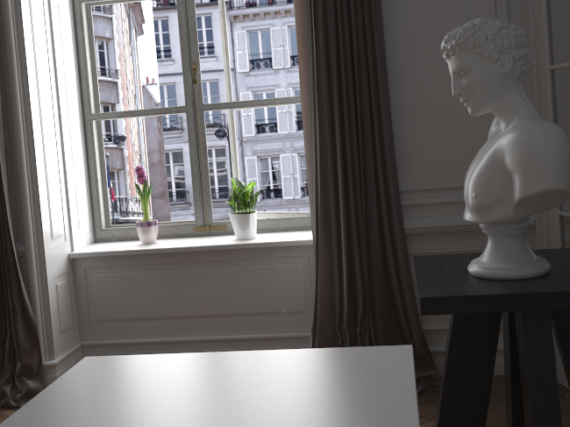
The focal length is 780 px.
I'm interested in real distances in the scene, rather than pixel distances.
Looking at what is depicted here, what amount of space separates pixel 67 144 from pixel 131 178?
10.1 feet

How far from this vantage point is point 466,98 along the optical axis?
8.96 feet

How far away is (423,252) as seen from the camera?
3.96 metres

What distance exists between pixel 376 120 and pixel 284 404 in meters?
2.31

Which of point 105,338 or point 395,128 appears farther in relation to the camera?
point 105,338

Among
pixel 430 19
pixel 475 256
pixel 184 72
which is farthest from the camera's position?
pixel 184 72

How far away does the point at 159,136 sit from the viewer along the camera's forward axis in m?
7.63

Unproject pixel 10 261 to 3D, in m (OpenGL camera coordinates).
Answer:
(-1.47, -0.26, -4.16)

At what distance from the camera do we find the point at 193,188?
478 cm

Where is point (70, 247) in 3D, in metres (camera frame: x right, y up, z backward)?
(-1.27, -0.20, -4.59)

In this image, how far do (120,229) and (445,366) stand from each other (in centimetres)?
260

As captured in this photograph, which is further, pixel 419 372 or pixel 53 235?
pixel 53 235

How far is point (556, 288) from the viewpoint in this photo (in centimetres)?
253

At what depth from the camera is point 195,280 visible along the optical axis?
4528 millimetres

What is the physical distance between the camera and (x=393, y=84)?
3892 millimetres

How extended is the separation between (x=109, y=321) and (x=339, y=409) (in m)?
3.22

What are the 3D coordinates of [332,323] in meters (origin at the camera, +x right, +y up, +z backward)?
(0.24, -0.55, -3.95)

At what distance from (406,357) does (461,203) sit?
6.87ft

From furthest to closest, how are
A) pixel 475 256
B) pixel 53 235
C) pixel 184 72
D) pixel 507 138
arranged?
pixel 184 72 → pixel 53 235 → pixel 475 256 → pixel 507 138

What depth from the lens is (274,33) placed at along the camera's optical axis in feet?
24.5

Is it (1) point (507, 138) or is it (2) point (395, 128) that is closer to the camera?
(1) point (507, 138)

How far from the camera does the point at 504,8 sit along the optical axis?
3.76 m

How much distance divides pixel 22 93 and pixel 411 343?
243 centimetres
